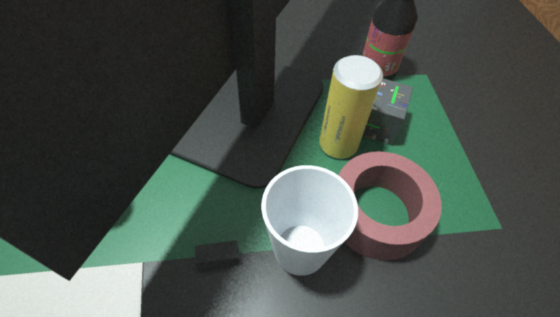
Operator: How much farther into the scene does the spot at <226, 122> lie than the monitor at pixel <133, 108>? Report lengths in centimeters.
Robot: 22.3 centimetres
Operator: How much is the distance from the block at pixel <216, 254> to the can at pixel <349, 105>? Report lengths in centimeters.
Robot: 21.5 centimetres
Operator: So how far away from us is the can at pixel <349, 105> in this picture? Report lengths in centimeters.
Robot: 39.2 centimetres
Operator: Please tell me the depth of the block at pixel <216, 254> as seen from the camera. Report lengths in centimeters.
Robot: 38.0 centimetres
